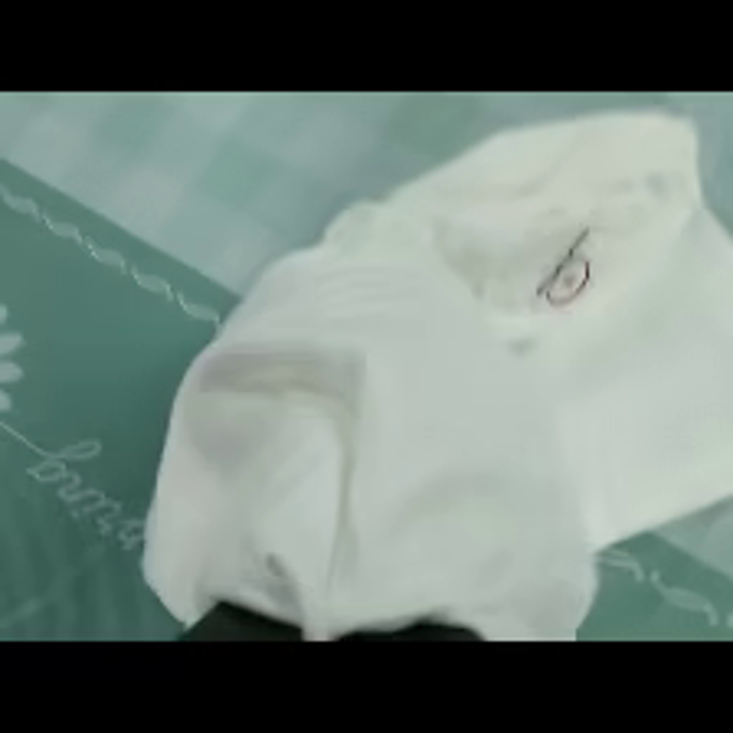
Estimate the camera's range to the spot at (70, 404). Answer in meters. 0.430m.
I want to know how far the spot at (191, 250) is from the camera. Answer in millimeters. 429mm.
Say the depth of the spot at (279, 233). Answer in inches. 16.3in.
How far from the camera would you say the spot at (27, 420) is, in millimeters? 435mm.
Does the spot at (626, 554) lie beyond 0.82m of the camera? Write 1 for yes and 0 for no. 0
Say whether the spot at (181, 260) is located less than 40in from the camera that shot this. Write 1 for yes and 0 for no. 1
